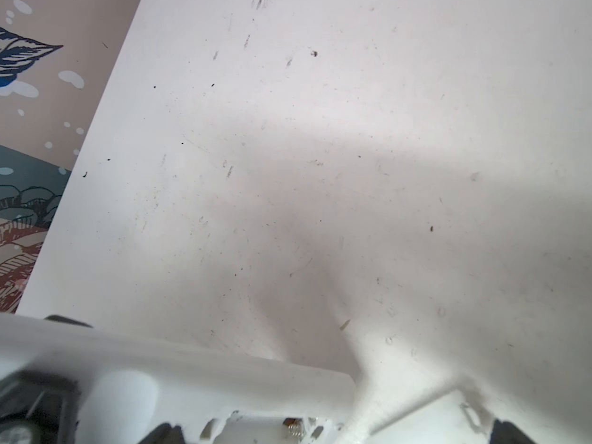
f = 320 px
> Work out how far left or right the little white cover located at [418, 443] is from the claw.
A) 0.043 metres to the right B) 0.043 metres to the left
A
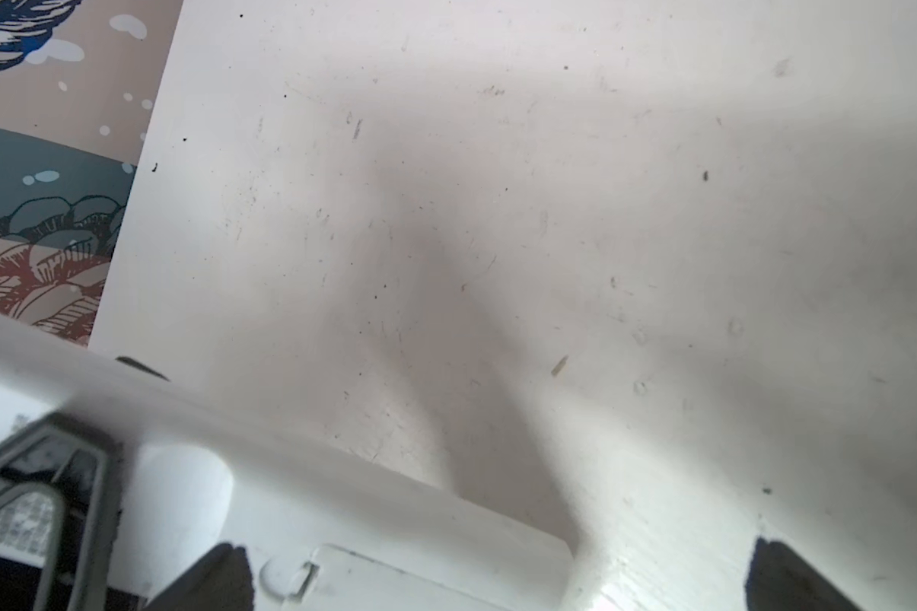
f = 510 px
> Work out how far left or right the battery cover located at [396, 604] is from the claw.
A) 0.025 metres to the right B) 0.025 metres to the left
B
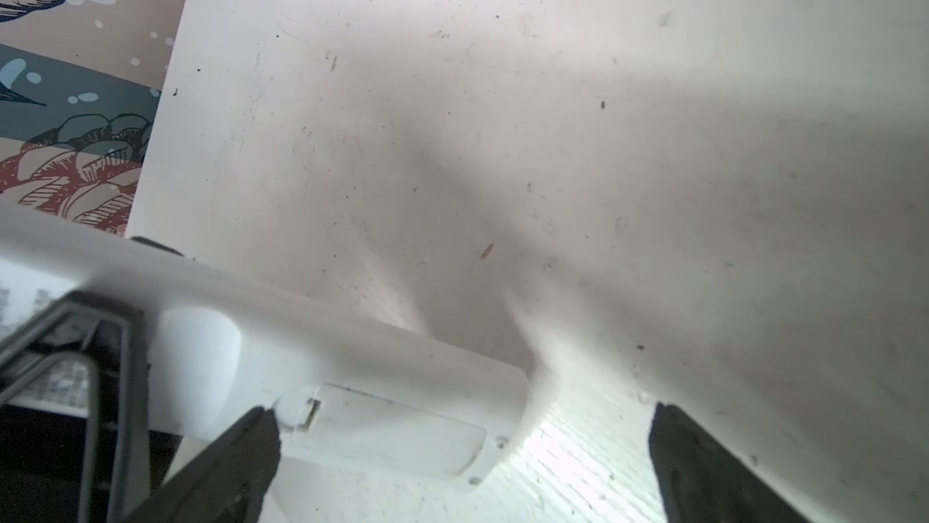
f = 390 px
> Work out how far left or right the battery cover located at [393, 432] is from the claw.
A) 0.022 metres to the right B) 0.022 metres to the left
B
